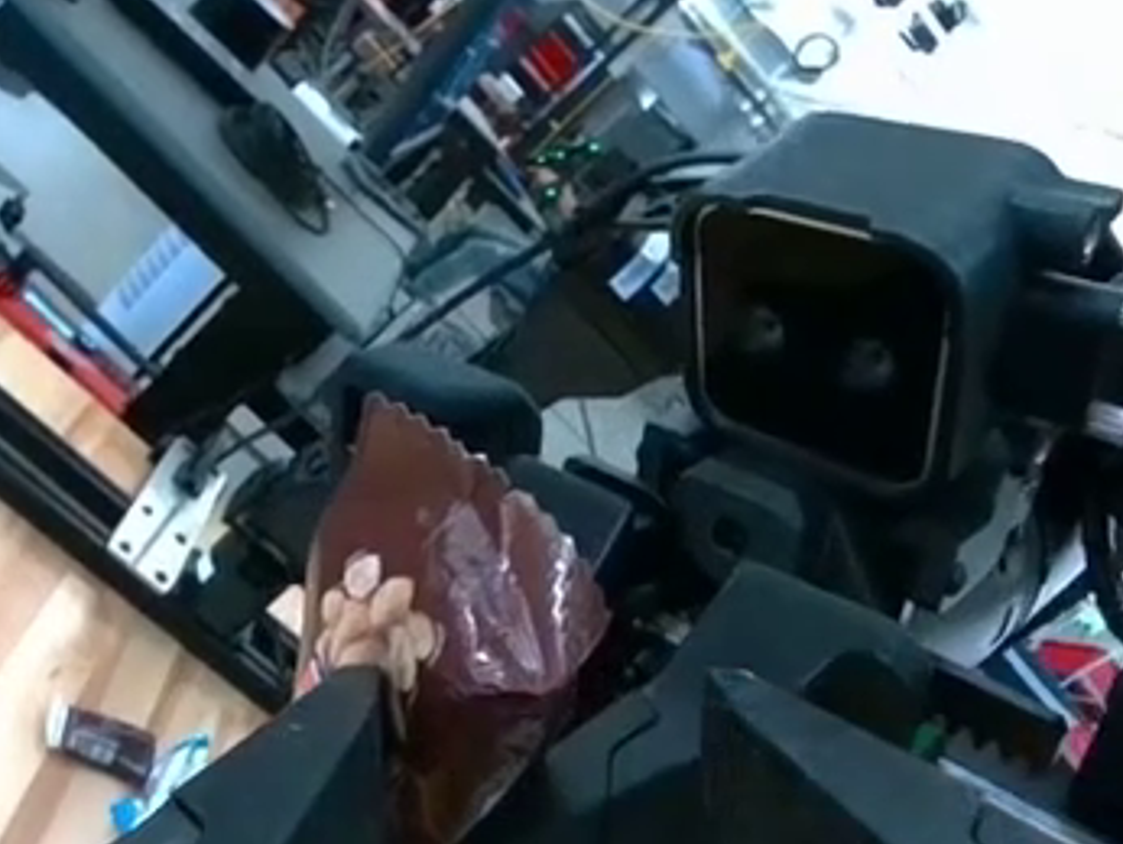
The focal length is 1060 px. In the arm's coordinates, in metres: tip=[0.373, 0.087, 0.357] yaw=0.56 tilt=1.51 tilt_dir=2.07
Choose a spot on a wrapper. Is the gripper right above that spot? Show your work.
Wrapper: pixel (452, 595)
Spot straight below the gripper: (490, 758)
Gap right in the picture ≈ -0.015 m
Gap up in the picture ≈ 0.007 m
Picture right, in the arm's axes = (cos(yaw), sin(yaw)) = (cos(0.56), sin(0.56)) = (0.847, 0.531)
Picture up, in the arm's axes = (-sin(yaw), cos(yaw)) = (-0.531, 0.847)
Move = gap right * picture right + gap up * picture up = -0.015 * (0.847, 0.531) + 0.007 * (-0.531, 0.847) = (-0.016, -0.002) m
Goal = tip + move = (0.373, 0.087) + (-0.016, -0.002) = (0.357, 0.085) m
Distance to move = sqrt((-0.016)^2 + (-0.002)^2) = 0.016 m
Lined up (within 0.02 m)? 0.016 < 0.02, so yes
